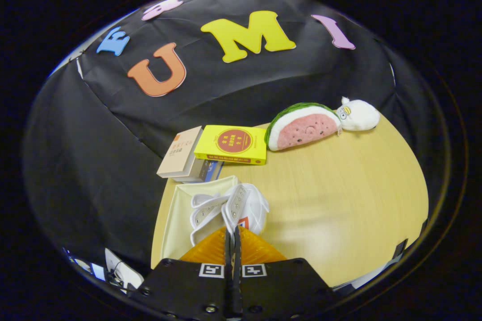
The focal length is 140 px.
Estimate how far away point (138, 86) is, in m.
0.555
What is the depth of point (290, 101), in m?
0.651
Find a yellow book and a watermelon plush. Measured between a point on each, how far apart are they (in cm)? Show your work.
Yellow book: pixel (233, 144), depth ~ 53.7 cm
Watermelon plush: pixel (306, 121), depth ~ 42.9 cm
Gap in the image plane ~ 26.1 cm
Depth gap = 53.7 - 42.9 = 10.8 cm
Distance = sqrt(gap in the image plane**2 + depth gap**2) = sqrt(26.1**2 + 10.8**2) = 28.2 cm
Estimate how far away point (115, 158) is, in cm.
69.6
